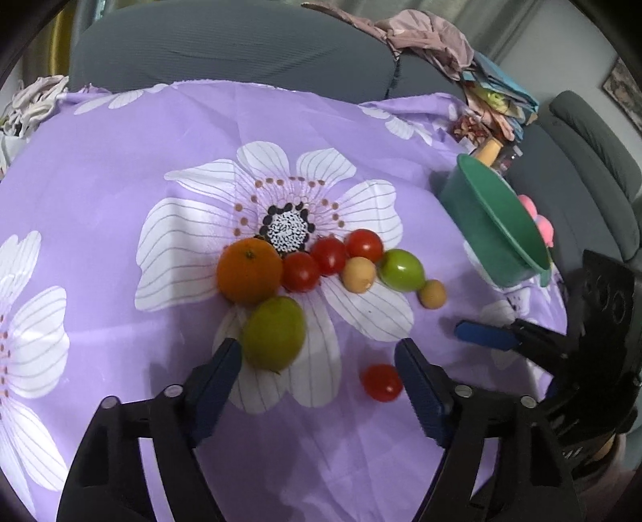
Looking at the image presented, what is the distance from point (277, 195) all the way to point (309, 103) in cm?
28.7

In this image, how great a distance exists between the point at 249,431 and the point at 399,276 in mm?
152

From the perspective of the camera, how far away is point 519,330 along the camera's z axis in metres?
0.15

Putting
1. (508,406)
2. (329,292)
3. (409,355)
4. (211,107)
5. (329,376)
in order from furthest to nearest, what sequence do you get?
(211,107)
(329,292)
(329,376)
(409,355)
(508,406)

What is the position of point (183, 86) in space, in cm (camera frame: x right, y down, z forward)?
(-23.3, -32.3, 28.2)

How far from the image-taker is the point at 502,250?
0.21 meters

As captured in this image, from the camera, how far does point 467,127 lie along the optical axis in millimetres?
500

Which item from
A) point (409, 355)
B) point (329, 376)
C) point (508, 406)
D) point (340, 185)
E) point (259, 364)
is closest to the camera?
point (508, 406)

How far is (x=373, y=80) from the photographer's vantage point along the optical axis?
0.45 metres

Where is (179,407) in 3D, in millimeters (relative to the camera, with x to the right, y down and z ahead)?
(-46, 43, 63)

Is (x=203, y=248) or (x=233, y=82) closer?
(x=203, y=248)

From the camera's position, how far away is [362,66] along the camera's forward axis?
0.41 metres

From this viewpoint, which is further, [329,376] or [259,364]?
[329,376]

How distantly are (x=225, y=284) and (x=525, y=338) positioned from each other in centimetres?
22.0

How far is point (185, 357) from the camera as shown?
0.343 feet

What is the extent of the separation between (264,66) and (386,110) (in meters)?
0.30

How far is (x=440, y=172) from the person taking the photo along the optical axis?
35.3cm

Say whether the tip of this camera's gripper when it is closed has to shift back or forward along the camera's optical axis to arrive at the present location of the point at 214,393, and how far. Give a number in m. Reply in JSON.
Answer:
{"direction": "back", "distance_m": 0.053}

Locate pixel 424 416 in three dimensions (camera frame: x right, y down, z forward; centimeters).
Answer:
(3.8, 5.1, 7.3)

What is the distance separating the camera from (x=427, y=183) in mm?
316

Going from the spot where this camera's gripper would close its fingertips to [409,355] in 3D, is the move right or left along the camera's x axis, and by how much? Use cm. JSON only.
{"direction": "right", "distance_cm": 3.8}

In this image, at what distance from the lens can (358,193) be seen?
21.8 cm

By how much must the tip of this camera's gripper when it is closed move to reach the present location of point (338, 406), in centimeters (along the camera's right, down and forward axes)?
(1.2, 4.7, 0.8)

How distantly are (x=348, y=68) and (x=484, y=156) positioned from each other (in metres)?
0.52

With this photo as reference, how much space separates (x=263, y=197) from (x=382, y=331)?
5.41 inches

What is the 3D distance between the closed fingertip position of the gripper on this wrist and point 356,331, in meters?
0.05
